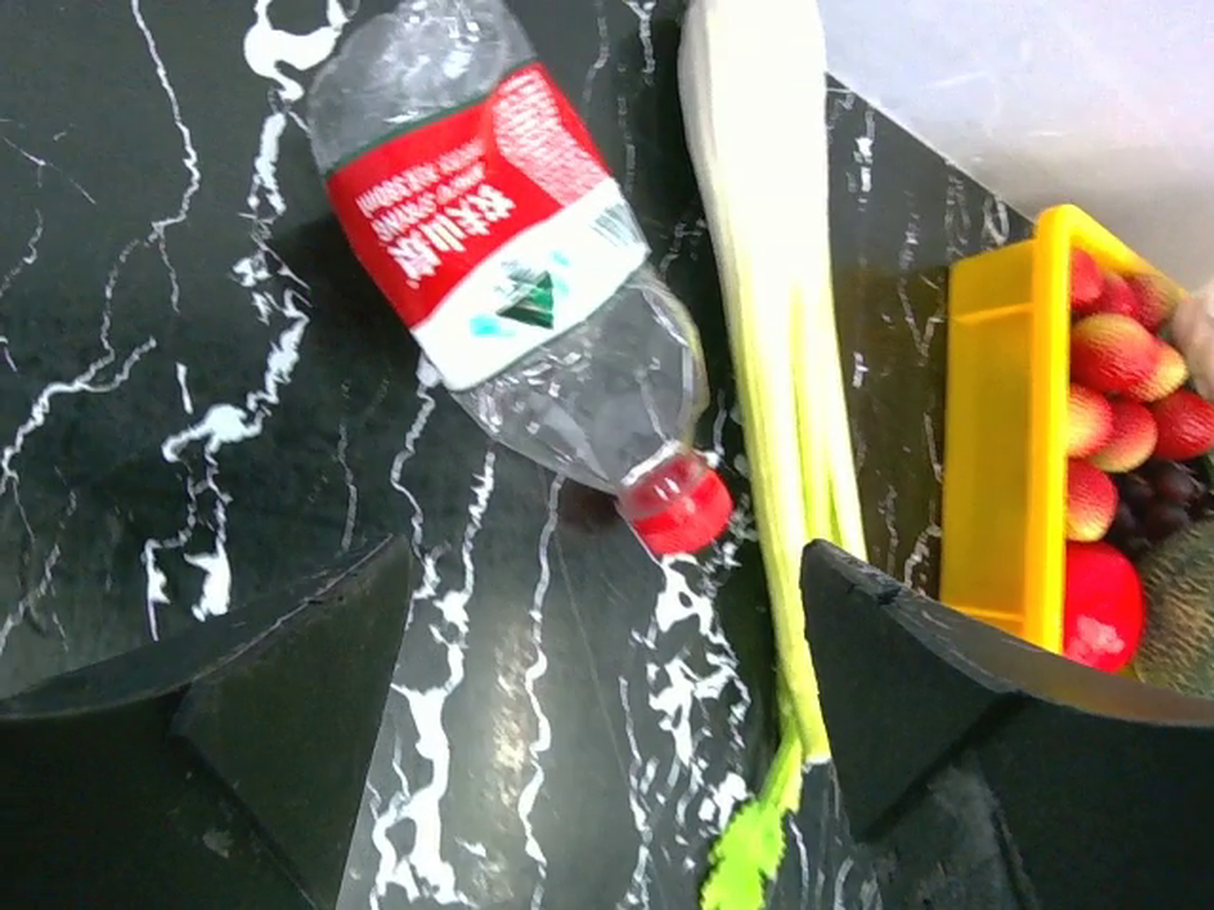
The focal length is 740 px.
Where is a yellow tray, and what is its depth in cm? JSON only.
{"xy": [1010, 294], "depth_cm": 36.2}
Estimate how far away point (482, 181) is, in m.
0.186
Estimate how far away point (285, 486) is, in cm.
19.1
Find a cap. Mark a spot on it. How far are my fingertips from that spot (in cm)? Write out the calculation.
Where the fingertips would meet: pixel (600, 558), depth ≈ 14.9 cm
Cap: pixel (693, 520), depth ≈ 22.5 cm
Ahead = object depth - fingertip depth = 22.5 - 14.9 = 7.6 cm
Right of the fingertips ≈ 2.7 cm
Down from the fingertips ≈ -0.2 cm
Distance = √(ahead² + right² + down²) = √(7.6² + 2.7² + (-0.2)²) = 8.1 cm
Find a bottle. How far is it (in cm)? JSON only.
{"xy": [482, 209], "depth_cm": 18.2}
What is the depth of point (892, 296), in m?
0.365
